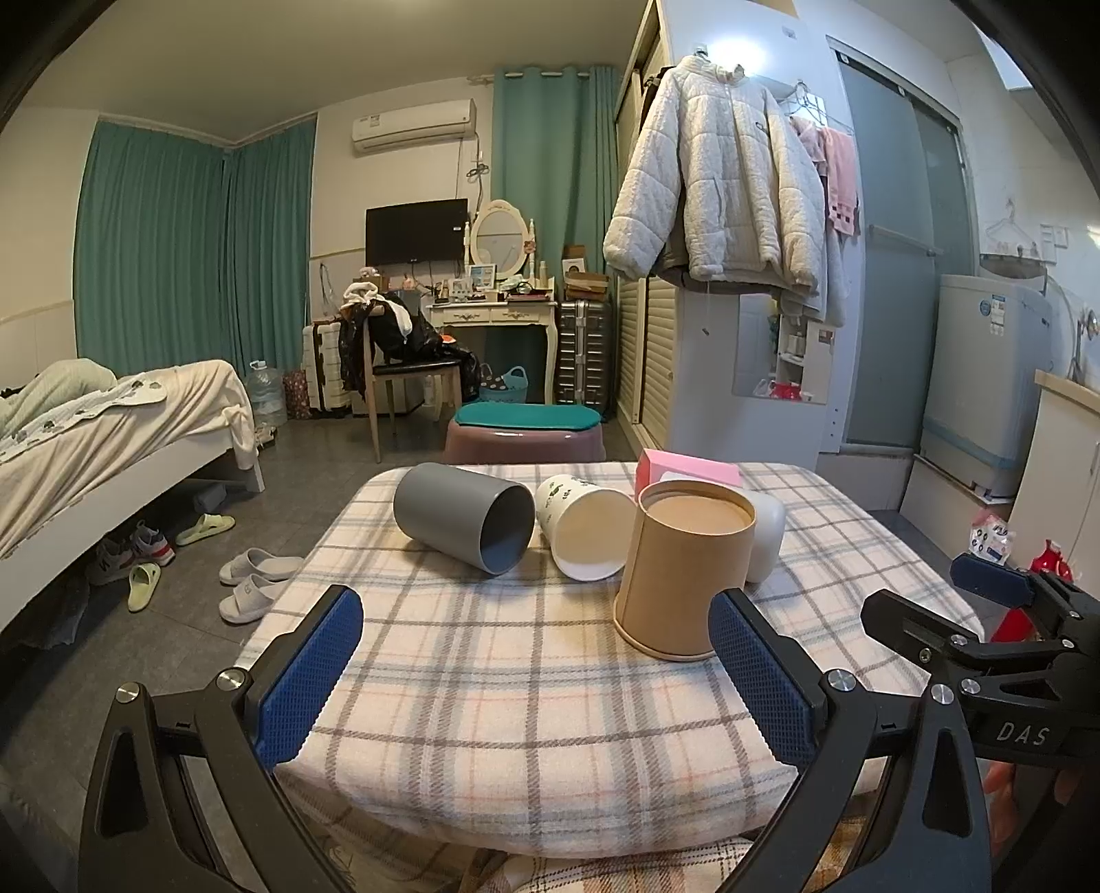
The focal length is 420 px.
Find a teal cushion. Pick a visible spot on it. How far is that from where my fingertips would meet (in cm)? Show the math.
Where the fingertips would meet: at (532, 581), depth ≈ 13.1 cm
Teal cushion: at (529, 417), depth ≈ 88.2 cm
Ahead = object depth − fingertip depth = 88.2 − 13.1 = 75.1 cm
Right of the fingertips ≈ -1.0 cm
Down from the fingertips ≈ -14.7 cm
Total distance = √(ahead² + right² + down²) = √(75.1² + (-1.0)² + (-14.7)²) = 76.5 cm
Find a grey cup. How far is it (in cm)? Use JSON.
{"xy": [479, 519], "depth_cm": 28.8}
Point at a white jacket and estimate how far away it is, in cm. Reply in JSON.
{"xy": [754, 196], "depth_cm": 84.8}
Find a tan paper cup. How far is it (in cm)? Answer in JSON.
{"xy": [693, 528], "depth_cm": 22.0}
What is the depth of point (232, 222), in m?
2.466
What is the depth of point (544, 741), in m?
0.181
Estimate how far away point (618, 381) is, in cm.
253.0
